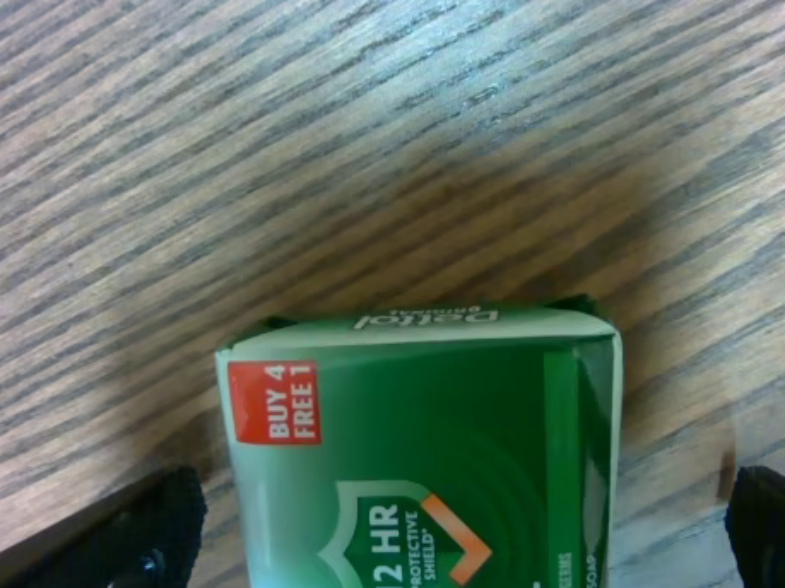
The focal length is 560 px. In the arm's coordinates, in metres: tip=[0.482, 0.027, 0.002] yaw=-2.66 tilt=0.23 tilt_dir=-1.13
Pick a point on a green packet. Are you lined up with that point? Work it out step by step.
Green packet: at (421, 419)
Where the gripper would land: (455, 500)
Error right in the image ≈ -0.005 m
Error up in the image ≈ 0.023 m
Image right, in the arm's axes = (cos(yaw), sin(yaw)) = (cos(-2.66), sin(-2.66)) = (-0.886, -0.463)
Image up, in the arm's axes = (-sin(yaw), cos(yaw)) = (0.463, -0.886)
Move = error right × image right + error up × image up = -0.005 × (-0.886, -0.463) + 0.023 × (0.463, -0.886) = (0.015, -0.018) m
New position = tip + move = (0.482, 0.027) + (0.015, -0.018) = (0.497, 0.009) m
Distance to move = √(0.015² + (-0.018)²) = 0.023 m
Lined up (within 0.02 m)? 0.023 ≥ 0.02, so no
